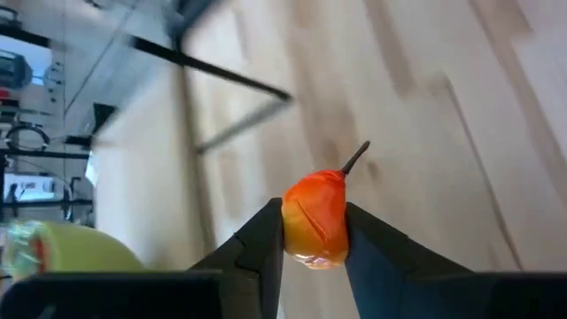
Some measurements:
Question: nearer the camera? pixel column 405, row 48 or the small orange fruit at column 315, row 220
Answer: the small orange fruit at column 315, row 220

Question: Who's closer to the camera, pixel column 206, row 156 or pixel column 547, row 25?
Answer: pixel column 547, row 25

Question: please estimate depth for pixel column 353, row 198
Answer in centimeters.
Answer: around 27.9 centimeters

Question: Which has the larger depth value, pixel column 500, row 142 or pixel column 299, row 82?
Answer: pixel column 299, row 82

